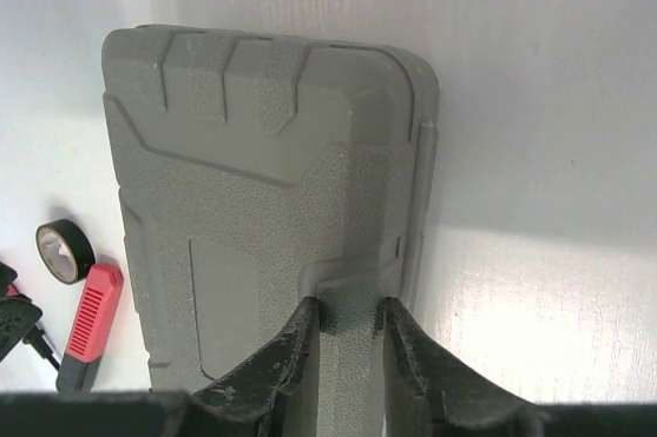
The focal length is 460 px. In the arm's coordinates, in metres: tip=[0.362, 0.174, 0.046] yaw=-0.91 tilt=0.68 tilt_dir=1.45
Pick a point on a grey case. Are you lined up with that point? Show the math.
Grey case: pixel (274, 157)
Where the gripper would land if lowered straight down: (354, 306)
Gap right in the image: about -0.023 m
Gap up in the image: about 0.047 m
Image right, in the arm's axes = (cos(yaw), sin(yaw)) = (cos(-0.91), sin(-0.91)) = (0.614, -0.790)
Image up, in the arm's axes = (-sin(yaw), cos(yaw)) = (0.790, 0.614)
Move = gap right * image right + gap up * image up = -0.023 * (0.614, -0.790) + 0.047 * (0.790, 0.614) = (0.023, 0.047) m
Target = tip + move = (0.362, 0.174) + (0.023, 0.047) = (0.385, 0.221) m
Distance to move = sqrt(0.023^2 + 0.047^2) = 0.052 m
Lined up (within 0.02 m)? 0.052 >= 0.02, so no
